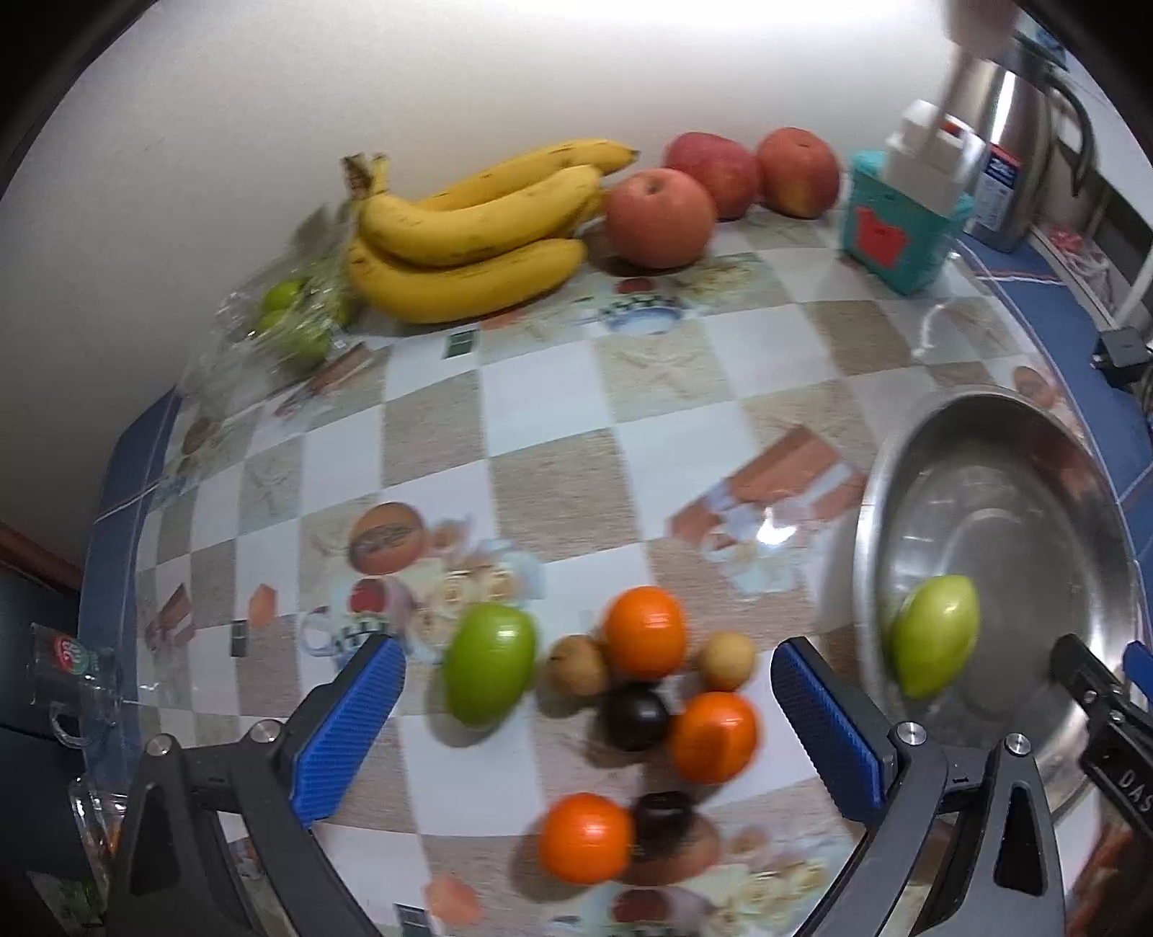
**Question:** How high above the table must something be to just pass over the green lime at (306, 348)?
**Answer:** 1.3 inches

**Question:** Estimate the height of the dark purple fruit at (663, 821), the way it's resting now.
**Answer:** 0.8 inches

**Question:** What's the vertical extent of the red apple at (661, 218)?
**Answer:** 2.2 inches

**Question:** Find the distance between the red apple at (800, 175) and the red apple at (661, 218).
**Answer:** 5.5 inches

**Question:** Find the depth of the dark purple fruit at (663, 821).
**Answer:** 5.3 inches

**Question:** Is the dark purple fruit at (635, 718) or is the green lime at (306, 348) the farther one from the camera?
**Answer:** The green lime

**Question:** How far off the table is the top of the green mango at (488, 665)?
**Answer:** 1.2 inches

